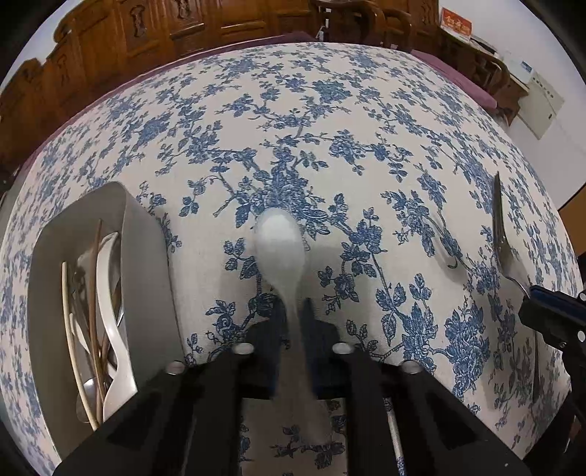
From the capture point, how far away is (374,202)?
16.0cm

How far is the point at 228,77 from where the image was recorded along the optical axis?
0.26m

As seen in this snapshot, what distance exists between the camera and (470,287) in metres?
0.13

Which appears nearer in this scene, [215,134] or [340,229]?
[340,229]

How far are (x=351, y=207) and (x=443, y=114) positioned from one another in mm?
255

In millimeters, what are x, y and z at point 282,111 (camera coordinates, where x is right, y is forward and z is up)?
(-11, 209, 147)

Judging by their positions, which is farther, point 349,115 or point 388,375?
point 349,115

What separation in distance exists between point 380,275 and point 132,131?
0.33 meters

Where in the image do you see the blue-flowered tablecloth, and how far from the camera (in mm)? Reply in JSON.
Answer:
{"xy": [330, 128], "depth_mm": 196}

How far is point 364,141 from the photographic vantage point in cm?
18.9

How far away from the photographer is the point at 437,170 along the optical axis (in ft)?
0.58

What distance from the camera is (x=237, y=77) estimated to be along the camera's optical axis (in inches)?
10.07

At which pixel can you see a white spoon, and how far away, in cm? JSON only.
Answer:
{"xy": [106, 293], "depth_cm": 10.4}

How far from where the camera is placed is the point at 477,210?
0.527 feet

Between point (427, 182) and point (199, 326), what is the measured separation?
21.4cm

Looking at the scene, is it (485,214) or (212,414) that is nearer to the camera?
(212,414)

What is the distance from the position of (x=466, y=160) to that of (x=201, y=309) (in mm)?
302

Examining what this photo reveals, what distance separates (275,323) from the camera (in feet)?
0.32

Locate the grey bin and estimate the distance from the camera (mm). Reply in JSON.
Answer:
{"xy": [147, 264], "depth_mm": 109}

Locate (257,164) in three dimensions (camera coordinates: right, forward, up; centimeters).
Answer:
(-2.9, 17.5, 7.0)
